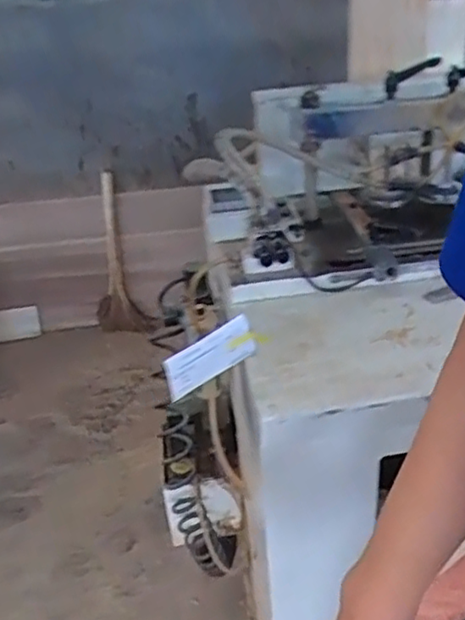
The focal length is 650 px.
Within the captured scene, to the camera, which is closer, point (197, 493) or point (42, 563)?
point (197, 493)

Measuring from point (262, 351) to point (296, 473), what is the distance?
0.502 feet

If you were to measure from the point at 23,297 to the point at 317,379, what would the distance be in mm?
2120

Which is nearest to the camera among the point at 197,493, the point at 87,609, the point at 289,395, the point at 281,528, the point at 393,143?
the point at 289,395

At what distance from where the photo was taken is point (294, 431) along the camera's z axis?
0.710 m

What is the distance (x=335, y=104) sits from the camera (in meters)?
1.070

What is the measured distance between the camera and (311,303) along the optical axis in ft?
3.019

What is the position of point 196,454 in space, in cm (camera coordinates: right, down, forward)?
(-6.5, 25.8, 117.6)

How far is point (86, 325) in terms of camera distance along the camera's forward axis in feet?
9.290

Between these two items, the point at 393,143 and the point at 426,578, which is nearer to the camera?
the point at 426,578

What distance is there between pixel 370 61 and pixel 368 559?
0.909m

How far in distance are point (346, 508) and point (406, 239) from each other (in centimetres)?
39.7

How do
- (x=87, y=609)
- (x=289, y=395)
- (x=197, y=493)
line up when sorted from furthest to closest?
(x=87, y=609) > (x=197, y=493) > (x=289, y=395)

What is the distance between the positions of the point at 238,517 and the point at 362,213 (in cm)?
62.5

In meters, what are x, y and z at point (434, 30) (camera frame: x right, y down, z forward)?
(0.347, -0.478, 1.102)

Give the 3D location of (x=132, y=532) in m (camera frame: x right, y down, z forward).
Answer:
(-0.249, 0.555, 1.651)

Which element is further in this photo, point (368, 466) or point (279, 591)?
point (279, 591)

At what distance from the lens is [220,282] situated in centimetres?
110.1

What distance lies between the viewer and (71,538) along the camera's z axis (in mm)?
1675

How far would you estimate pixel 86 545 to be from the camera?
64.94 inches

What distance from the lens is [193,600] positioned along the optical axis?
4.843ft

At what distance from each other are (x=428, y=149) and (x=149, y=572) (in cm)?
111.5

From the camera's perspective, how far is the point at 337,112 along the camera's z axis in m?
1.068
